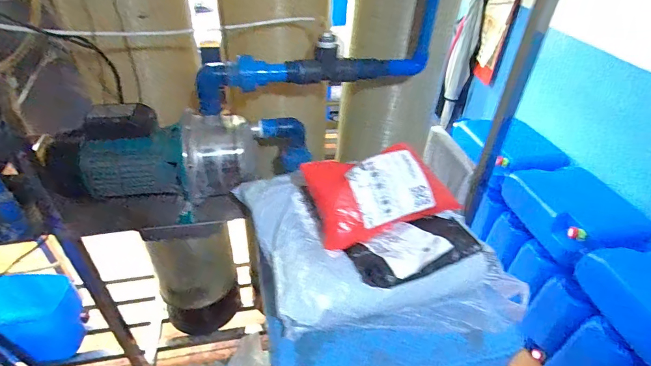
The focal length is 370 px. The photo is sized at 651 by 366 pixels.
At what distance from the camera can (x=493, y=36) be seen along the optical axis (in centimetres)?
242.2

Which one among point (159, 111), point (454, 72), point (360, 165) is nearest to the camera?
point (360, 165)

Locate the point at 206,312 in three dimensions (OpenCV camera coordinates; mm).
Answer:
(-436, 471, 1332)

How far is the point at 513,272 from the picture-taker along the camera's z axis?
5.353 ft

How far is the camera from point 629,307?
115.6 centimetres

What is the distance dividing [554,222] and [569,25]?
90.3 cm

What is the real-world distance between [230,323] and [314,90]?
0.944m

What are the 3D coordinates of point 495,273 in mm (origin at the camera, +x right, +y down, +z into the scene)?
(256, 136, 548)

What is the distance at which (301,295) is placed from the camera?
45.0cm

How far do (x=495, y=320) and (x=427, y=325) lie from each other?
4.37 inches

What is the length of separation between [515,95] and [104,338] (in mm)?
1619

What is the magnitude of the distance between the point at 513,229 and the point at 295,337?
4.540 feet

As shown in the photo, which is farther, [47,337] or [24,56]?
[47,337]

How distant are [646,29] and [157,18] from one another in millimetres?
1667

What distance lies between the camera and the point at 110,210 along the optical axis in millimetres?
794

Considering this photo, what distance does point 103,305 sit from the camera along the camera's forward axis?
100.1 centimetres

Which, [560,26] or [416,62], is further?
[560,26]

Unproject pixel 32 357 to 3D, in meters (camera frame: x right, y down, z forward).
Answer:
(-0.959, 0.573, 1.197)

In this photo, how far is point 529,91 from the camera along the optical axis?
1.861 m

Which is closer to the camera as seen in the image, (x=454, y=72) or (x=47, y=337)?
(x=47, y=337)

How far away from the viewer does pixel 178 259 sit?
44.95 inches

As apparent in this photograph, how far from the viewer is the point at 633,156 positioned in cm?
147.5

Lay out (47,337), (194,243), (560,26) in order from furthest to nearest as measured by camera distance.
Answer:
1. (560,26)
2. (47,337)
3. (194,243)
